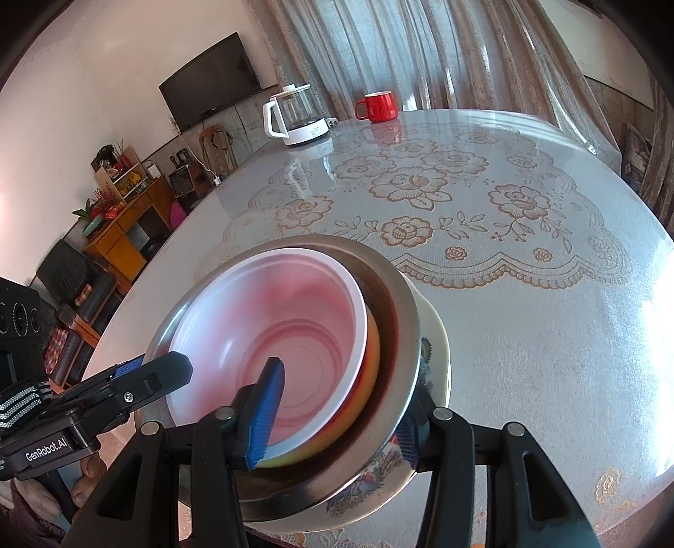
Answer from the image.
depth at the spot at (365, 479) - 10 centimeters.
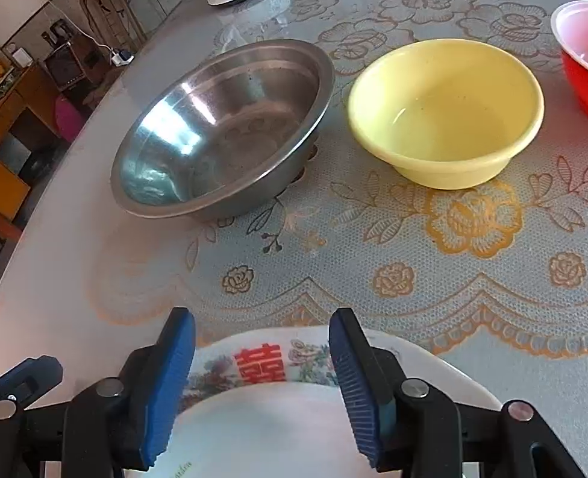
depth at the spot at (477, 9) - 28 centimeters.
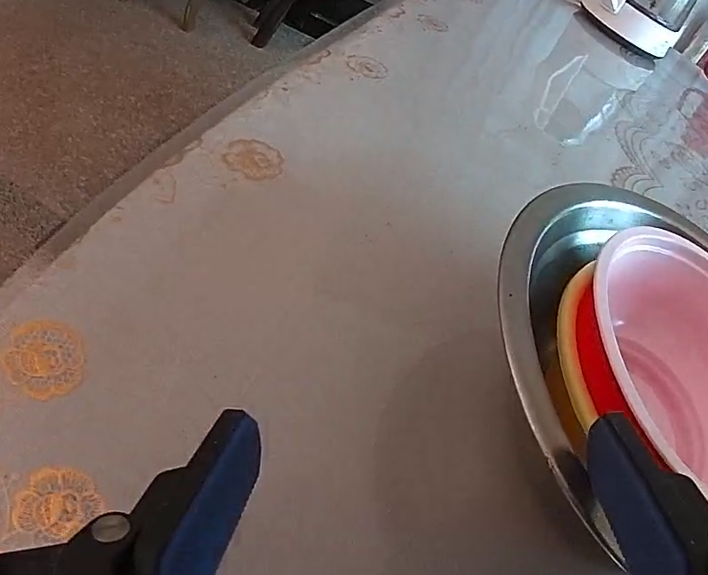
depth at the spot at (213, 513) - 9 centimeters.
